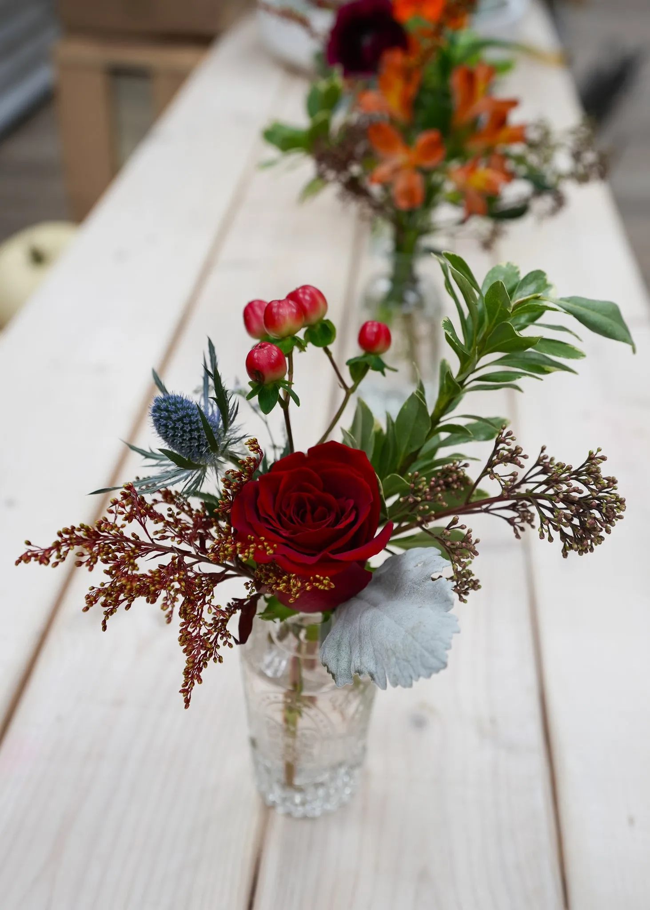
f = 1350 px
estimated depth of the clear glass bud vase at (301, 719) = 0.70 m
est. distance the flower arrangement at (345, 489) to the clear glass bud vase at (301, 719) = 0.19 m
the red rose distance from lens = 0.56 m
